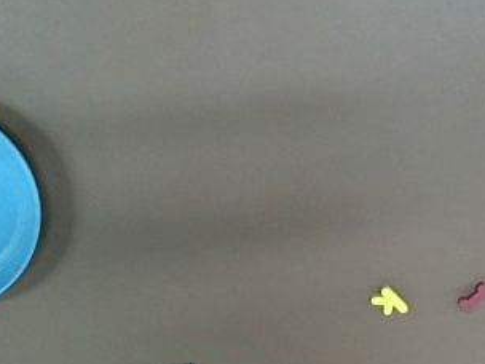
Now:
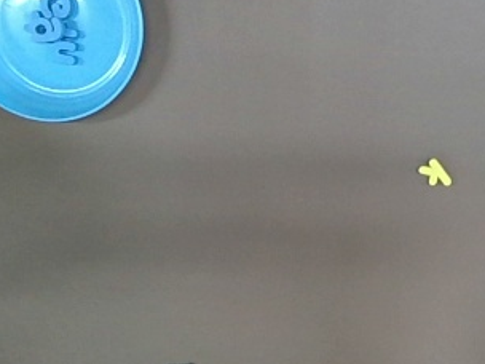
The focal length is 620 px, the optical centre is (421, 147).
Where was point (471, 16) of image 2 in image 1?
[407, 133]
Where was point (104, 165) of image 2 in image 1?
[18, 344]
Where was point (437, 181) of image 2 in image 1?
[393, 309]
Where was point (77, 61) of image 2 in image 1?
out of view
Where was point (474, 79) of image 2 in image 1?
[419, 197]
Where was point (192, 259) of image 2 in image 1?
out of view
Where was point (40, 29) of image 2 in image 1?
out of view
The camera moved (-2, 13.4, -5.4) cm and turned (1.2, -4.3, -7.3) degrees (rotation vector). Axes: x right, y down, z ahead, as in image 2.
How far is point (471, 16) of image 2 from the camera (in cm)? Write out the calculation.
Same point in image 1: (407, 133)
Lens distortion: small
With the camera's turn undone = (407, 133) rotated by (-1.2, 4.3, 7.3) degrees = (455, 147)
Shift in y = 147 - 16 = 131 px
Pixels from centre = 147 - 147 = 0 px
Depth = (focal length × move down - pixels from centre × move ahead) / shift = (620 × 13.4 - 0 × (-5.4)) / 131 = (8308 - 0) / 131 = 8308 / 131 = 63.4 cm
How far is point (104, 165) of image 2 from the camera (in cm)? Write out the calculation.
Same point in image 1: (18, 344)
Lens distortion: too large to triangulate
Depth by eye ≈ 66.5 cm
